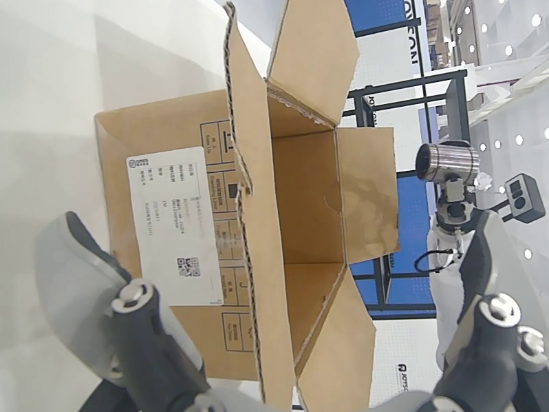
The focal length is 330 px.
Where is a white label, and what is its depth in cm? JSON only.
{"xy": [166, 184], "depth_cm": 26.4}
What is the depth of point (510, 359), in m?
0.073
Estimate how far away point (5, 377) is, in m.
0.198
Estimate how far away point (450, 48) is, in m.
5.099
